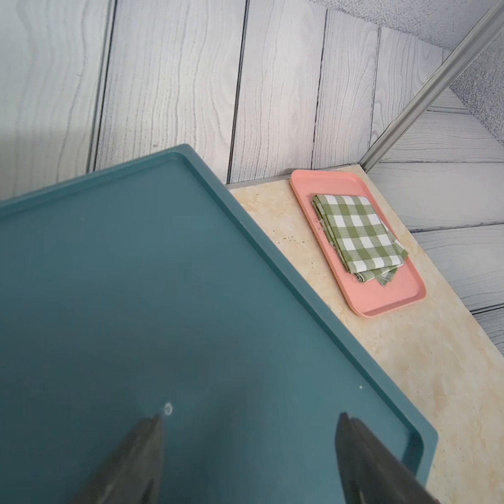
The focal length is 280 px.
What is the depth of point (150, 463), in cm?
8.2
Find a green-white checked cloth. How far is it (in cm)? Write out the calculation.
Pixel: (373, 254)
Edge pixels: (327, 195), (390, 279)
Span in pixels = √((390 − 327)² + (279 − 195)²) = 105 px
Actual span ≈ 19.6 cm
Distance = focal length × actual span / span in pixels = 280 × 19.6 / 105 = 52.3 cm
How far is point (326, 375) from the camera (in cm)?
13.5
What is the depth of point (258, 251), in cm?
15.6
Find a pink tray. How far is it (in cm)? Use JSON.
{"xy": [371, 298], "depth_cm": 50.6}
